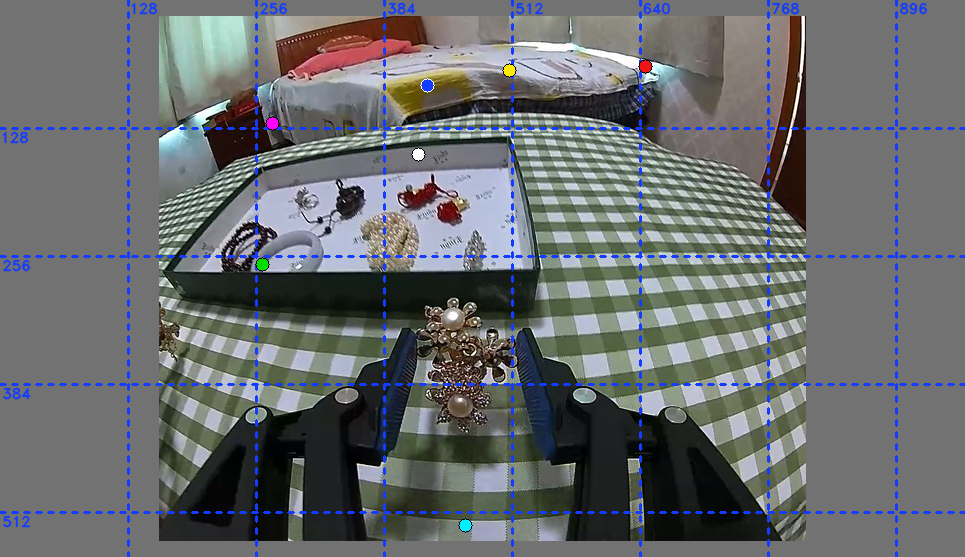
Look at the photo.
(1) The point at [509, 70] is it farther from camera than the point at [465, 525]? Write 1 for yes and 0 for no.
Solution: 1
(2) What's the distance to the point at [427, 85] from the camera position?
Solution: around 0.576 metres
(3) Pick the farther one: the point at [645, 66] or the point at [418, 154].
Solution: the point at [645, 66]
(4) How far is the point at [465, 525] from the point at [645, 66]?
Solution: around 1.865 metres
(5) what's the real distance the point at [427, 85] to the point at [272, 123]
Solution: around 2.044 metres
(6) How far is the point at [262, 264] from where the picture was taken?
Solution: around 0.224 metres
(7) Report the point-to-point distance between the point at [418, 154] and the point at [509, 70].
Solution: around 0.648 metres
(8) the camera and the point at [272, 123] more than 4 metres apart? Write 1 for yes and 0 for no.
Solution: 0
